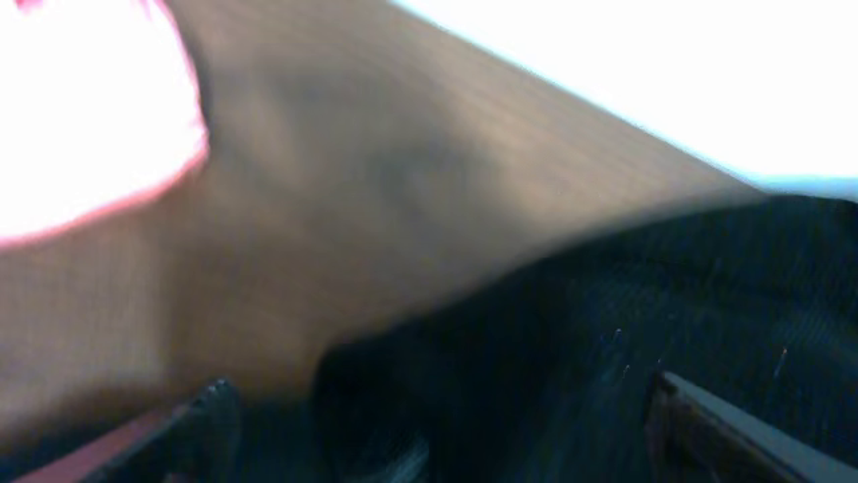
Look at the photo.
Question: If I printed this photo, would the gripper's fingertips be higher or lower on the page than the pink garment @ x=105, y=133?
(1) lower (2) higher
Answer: 1

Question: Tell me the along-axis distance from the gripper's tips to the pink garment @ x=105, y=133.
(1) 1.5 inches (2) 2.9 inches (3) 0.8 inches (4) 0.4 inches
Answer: 2

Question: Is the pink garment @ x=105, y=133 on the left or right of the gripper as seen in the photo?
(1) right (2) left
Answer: 2

